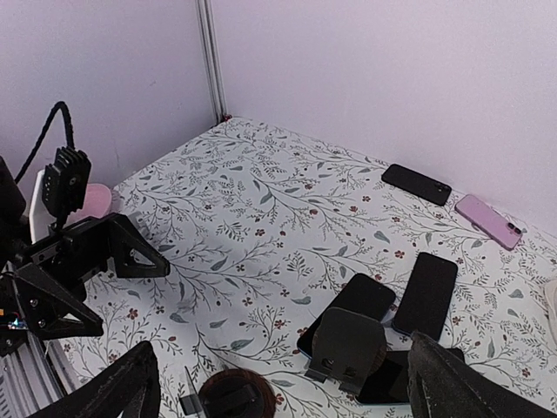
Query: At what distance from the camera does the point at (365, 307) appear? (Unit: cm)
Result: 37.1 cm or so.
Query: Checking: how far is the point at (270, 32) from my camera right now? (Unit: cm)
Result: It's about 63.3 cm away.
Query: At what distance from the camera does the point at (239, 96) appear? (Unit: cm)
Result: It's about 82.7 cm away.
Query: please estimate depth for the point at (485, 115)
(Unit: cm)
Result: Close to 43.3 cm.
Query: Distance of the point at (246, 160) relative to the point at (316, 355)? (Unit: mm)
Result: Just about 478 mm.
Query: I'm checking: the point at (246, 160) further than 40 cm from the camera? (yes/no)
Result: yes
